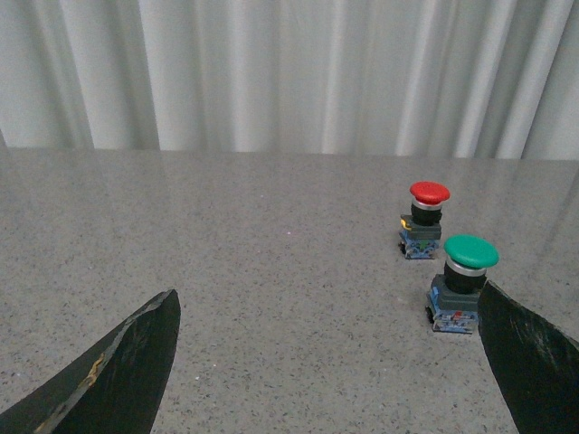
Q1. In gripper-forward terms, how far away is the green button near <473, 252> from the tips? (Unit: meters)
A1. ~0.131 meters

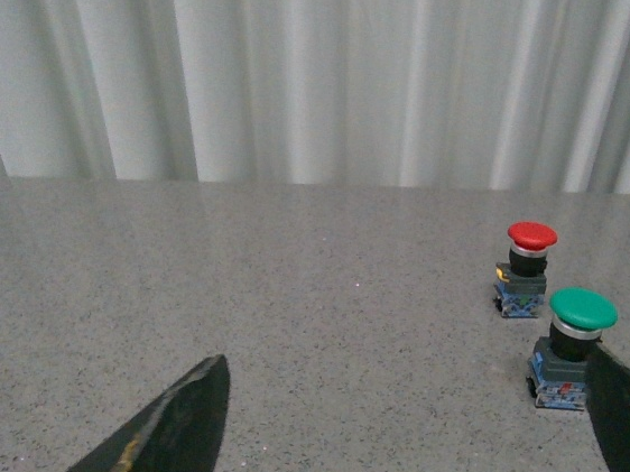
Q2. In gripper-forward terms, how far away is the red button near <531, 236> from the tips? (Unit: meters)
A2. ~0.232 meters

